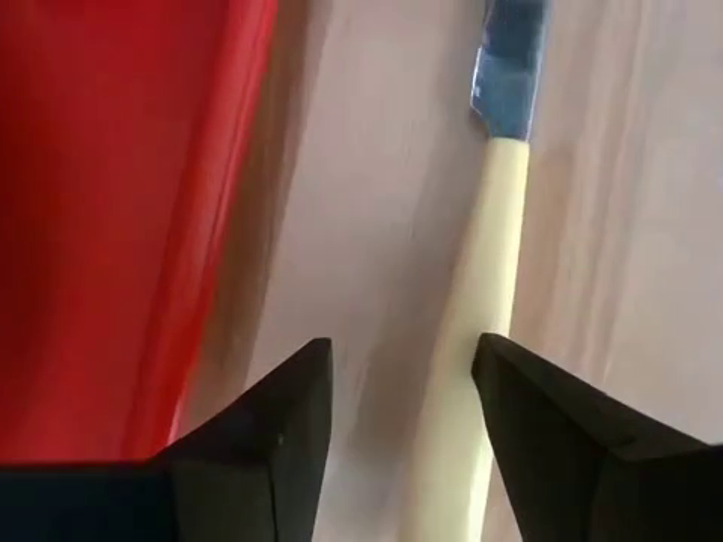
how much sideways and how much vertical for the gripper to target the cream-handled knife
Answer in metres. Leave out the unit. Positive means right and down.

+0.008, +0.028

